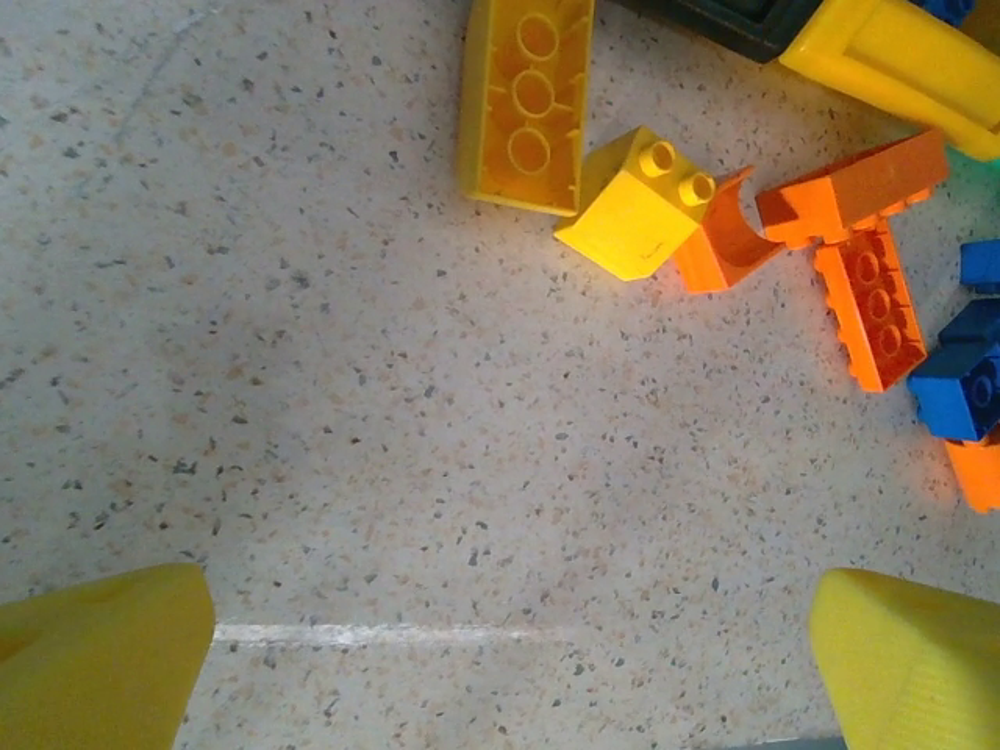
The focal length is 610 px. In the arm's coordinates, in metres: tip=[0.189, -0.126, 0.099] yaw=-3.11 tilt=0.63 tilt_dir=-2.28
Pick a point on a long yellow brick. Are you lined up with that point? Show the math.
Long yellow brick: pixel (527, 100)
Going straight down, the gripper lands at: (372, 487)
Gap right in the picture ~ 0.038 m
Gap up in the picture ~ 0.109 m
Picture right, in the arm's axes = (cos(yaw), sin(yaw)) = (cos(-3.11), sin(-3.11)) = (-1.000, -0.032)
Picture up, in the arm's axes = (-sin(yaw), cos(yaw)) = (0.032, -1.000)
Move = gap right * picture right + gap up * picture up = 0.038 * (-1.000, -0.032) + 0.109 * (0.032, -1.000) = (-0.035, -0.110) m
New position = tip + move = (0.189, -0.126) + (-0.035, -0.110) = (0.154, -0.236) m
Distance to move = sqrt((-0.035)**2 + (-0.110)**2) = 0.115 m
Lined up (within 0.02 m)? 0.115 >= 0.02, so no
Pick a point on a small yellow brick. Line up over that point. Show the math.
Small yellow brick: pixel (633, 211)
Going straight down, the gripper lands at: (372, 487)
Gap right in the picture ~ 0.072 m
Gap up in the picture ~ 0.080 m
Picture right, in the arm's axes = (cos(yaw), sin(yaw)) = (cos(-3.11), sin(-3.11)) = (-1.000, -0.032)
Picture up, in the arm's axes = (-sin(yaw), cos(yaw)) = (0.032, -1.000)
Move = gap right * picture right + gap up * picture up = 0.072 * (-1.000, -0.032) + 0.080 * (0.032, -1.000) = (-0.069, -0.082) m
New position = tip + move = (0.189, -0.126) + (-0.069, -0.082) = (0.120, -0.208) m
Distance to move = sqrt((-0.069)**2 + (-0.082)**2) = 0.107 m
Already lined up (within 0.02 m)? 0.107 >= 0.02, so no
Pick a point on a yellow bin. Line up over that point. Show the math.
Yellow bin: pixel (907, 63)
Going straight down, the gripper lands at: (372, 487)
Gap right in the picture ~ 0.169 m
Gap up in the picture ~ 0.136 m
Picture right, in the arm's axes = (cos(yaw), sin(yaw)) = (cos(-3.11), sin(-3.11)) = (-1.000, -0.032)
Picture up, in the arm's axes = (-sin(yaw), cos(yaw)) = (0.032, -1.000)
Move = gap right * picture right + gap up * picture up = 0.169 * (-1.000, -0.032) + 0.136 * (0.032, -1.000) = (-0.165, -0.141) m
New position = tip + move = (0.189, -0.126) + (-0.165, -0.141) = (0.024, -0.267) m
Distance to move = sqrt((-0.165)**2 + (-0.141)**2) = 0.217 m
Already lined up (within 0.02 m)? 0.217 >= 0.02, so no
